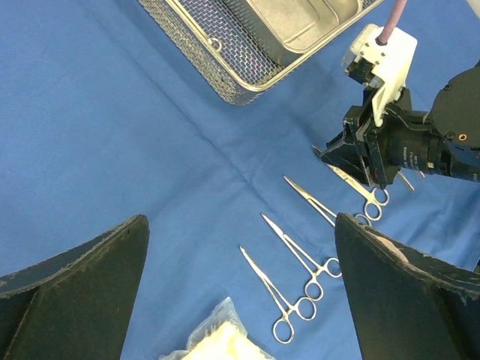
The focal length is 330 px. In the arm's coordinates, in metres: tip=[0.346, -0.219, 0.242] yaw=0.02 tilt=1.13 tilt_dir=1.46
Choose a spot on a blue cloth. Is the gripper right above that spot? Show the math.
Blue cloth: at (83, 134)
Where the gripper would land: (186, 242)
Error right in the picture: about -0.116 m
Error up in the picture: about 0.113 m
Picture right, in the arm's axes = (cos(yaw), sin(yaw)) = (cos(0.02), sin(0.02)) = (1.000, 0.020)
Picture up, in the arm's axes = (-sin(yaw), cos(yaw)) = (-0.020, 1.000)
Move = error right * picture right + error up * picture up = -0.116 * (1.000, 0.020) + 0.113 * (-0.020, 1.000) = (-0.118, 0.111) m
Target = tip + move = (0.346, -0.219) + (-0.118, 0.111) = (0.228, -0.108) m
Length of the move = sqrt((-0.118)^2 + 0.111^2) = 0.162 m
Lined up (within 0.02 m)? 0.162 >= 0.02, so no
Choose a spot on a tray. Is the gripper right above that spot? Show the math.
Tray: at (286, 24)
Where the gripper would land: (186, 242)
Error right in the picture: about 0.127 m
Error up in the picture: about 0.302 m
Picture right, in the arm's axes = (cos(yaw), sin(yaw)) = (cos(0.02), sin(0.02)) = (1.000, 0.020)
Picture up, in the arm's axes = (-sin(yaw), cos(yaw)) = (-0.020, 1.000)
Move = error right * picture right + error up * picture up = 0.127 * (1.000, 0.020) + 0.302 * (-0.020, 1.000) = (0.121, 0.305) m
Target = tip + move = (0.346, -0.219) + (0.121, 0.305) = (0.467, 0.086) m
Length of the move = sqrt(0.121^2 + 0.305^2) = 0.328 m
Lined up (within 0.02 m)? 0.328 >= 0.02, so no
